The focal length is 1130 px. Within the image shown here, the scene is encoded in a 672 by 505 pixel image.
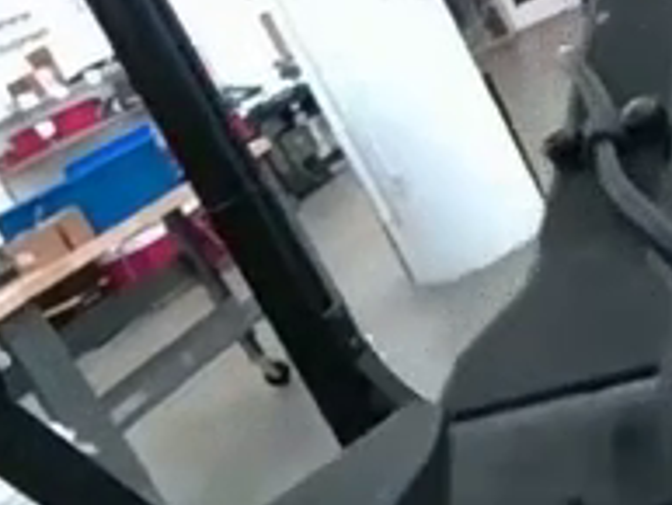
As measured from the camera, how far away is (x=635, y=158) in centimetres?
26.3

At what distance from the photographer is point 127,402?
3898 millimetres

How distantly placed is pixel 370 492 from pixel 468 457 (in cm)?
13.9

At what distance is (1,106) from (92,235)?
147.4cm

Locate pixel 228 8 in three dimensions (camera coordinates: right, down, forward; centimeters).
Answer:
(-40.9, -98.3, 470.9)

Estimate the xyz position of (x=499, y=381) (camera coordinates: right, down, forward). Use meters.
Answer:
(0.035, 0.027, 0.234)

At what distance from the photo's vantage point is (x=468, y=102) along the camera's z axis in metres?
4.47

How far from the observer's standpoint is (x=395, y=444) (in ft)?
0.31

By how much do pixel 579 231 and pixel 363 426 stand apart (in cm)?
46.9

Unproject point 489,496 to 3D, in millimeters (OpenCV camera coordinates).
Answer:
(30, 46, 213)

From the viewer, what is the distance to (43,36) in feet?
16.57

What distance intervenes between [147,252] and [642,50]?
3.86m

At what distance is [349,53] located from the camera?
14.501 ft

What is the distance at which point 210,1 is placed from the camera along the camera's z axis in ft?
15.37

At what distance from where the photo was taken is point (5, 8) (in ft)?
16.43

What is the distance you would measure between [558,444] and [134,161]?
371.7 centimetres

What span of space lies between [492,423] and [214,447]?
3.80 meters

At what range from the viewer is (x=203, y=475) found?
3.76 meters
